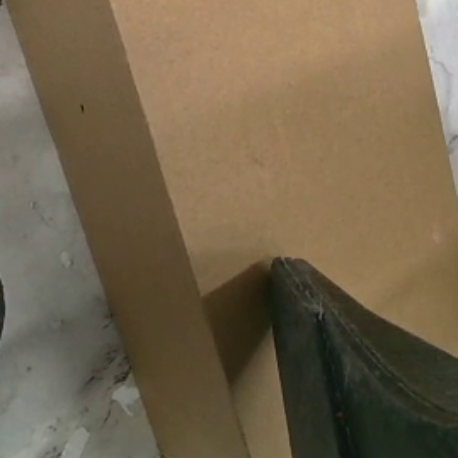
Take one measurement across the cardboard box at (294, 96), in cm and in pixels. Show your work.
Physical size ≈ 10.1 cm
Endpoints: (66, 172), (425, 54)
Size in the image = √((425 - 66)² + (172 - 54)²) = 378 px
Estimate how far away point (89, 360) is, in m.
0.18
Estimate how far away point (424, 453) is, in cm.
6.4
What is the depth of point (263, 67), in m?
0.15
